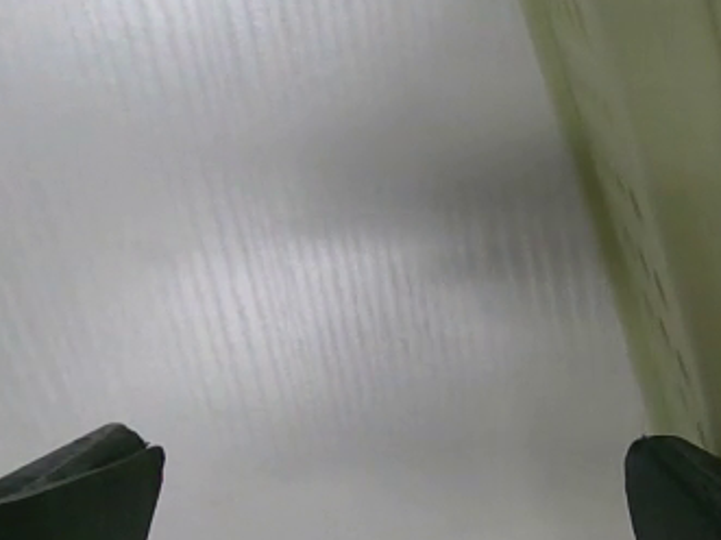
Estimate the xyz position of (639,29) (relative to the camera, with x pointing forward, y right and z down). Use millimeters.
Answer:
(151, 49, -42)

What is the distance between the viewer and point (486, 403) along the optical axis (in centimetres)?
21.9

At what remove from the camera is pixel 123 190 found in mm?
215

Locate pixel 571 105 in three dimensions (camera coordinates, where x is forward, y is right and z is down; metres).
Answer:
(0.192, 0.047, -0.036)

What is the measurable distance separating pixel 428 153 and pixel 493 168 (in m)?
0.016

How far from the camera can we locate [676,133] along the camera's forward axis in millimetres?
150

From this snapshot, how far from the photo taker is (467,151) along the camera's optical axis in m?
0.199

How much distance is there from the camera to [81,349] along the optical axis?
231 millimetres

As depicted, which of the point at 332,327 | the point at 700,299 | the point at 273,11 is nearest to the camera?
the point at 700,299

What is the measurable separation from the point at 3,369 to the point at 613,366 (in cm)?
16.3

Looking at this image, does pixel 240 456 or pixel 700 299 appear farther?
pixel 240 456

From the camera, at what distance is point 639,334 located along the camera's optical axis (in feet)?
0.678

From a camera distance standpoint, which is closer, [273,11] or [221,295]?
[273,11]

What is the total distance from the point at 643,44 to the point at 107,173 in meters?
0.129

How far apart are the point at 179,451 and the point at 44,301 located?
54mm

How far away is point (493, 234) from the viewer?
0.205 metres

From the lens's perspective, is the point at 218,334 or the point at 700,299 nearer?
the point at 700,299

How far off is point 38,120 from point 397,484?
13.0cm

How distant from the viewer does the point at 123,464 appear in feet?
0.435

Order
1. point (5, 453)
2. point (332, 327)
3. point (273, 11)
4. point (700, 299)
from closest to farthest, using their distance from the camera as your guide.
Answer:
point (700, 299) < point (273, 11) < point (332, 327) < point (5, 453)

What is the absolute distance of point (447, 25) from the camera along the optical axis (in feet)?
0.627

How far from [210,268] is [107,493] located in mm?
98

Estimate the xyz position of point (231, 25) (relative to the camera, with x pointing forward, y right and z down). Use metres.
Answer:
(0.198, -0.028, -0.054)
